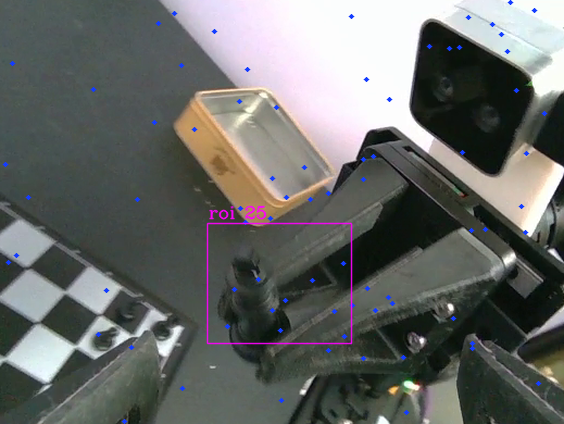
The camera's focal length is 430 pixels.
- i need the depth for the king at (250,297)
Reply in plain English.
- It's about 11.3 cm away.
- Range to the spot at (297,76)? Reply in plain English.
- Approximately 74.8 cm.
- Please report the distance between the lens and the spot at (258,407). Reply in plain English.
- Close to 40.5 cm.
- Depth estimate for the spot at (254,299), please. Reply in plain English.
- Its depth is about 11.4 cm.
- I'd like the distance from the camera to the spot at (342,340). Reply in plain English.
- Depth: 12.8 cm.
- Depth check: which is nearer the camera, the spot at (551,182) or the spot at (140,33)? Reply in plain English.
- Closer: the spot at (551,182)
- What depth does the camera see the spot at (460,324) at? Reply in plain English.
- It's 15.9 cm away.
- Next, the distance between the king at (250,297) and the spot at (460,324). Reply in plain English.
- Roughly 9.2 cm.
